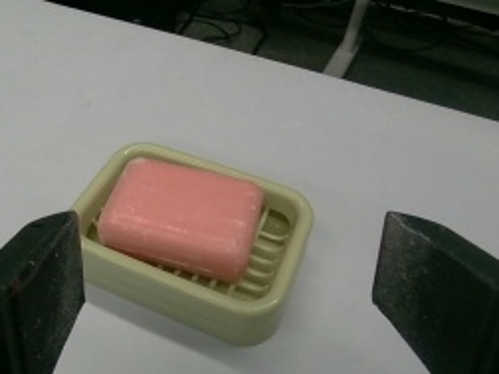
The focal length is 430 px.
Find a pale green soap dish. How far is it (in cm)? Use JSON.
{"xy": [232, 311], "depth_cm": 19.7}
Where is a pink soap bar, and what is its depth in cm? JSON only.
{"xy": [181, 214], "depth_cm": 21.2}
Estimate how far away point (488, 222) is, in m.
0.267
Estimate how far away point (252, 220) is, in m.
0.214
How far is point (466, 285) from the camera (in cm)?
7.5
